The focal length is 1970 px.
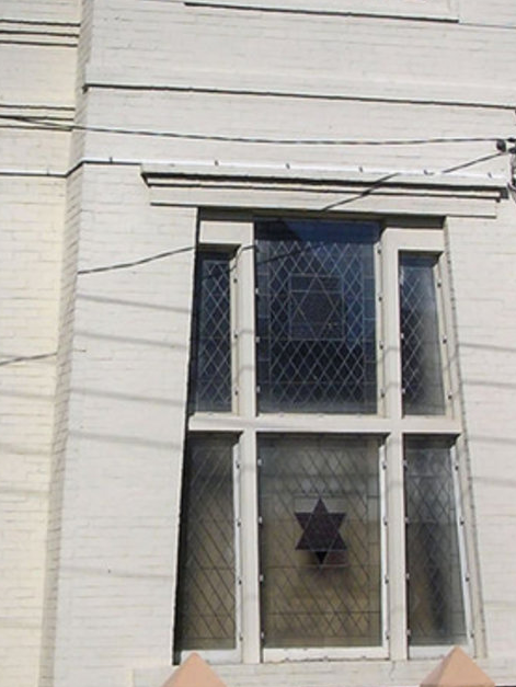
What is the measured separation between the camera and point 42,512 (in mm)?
16227

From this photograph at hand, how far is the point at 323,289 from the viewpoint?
55.6 ft

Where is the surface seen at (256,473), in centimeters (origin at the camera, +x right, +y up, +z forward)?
(-1, -109, 1653)

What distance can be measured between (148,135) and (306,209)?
149 centimetres

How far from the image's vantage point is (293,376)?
1680 centimetres

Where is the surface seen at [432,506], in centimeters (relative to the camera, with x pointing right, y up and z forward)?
(150, -141, 1704)

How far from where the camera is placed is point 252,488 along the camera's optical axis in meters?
16.5

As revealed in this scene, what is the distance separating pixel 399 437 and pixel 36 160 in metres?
3.86

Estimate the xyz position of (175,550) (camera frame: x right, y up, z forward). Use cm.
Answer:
(-66, -167, 1596)

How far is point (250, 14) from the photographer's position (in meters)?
16.8

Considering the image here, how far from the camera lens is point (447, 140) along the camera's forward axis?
672 inches

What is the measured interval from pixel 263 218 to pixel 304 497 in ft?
7.88

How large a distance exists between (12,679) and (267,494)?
261 cm

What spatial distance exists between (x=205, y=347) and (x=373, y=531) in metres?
2.13

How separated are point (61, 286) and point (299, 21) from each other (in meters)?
3.06

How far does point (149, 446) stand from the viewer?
16.0 meters

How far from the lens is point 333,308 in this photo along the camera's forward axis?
16919mm

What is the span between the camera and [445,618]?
1695 centimetres
